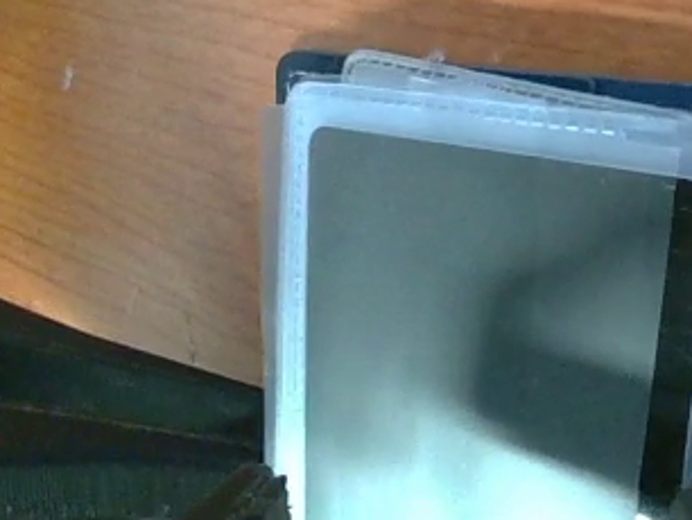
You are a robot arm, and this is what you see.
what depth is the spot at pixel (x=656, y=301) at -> 9.0 cm
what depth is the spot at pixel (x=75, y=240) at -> 20.1 cm
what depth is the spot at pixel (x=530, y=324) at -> 10.1 cm
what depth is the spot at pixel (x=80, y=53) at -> 18.6 cm
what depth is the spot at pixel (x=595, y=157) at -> 9.2 cm
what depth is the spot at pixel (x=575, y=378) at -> 9.8 cm
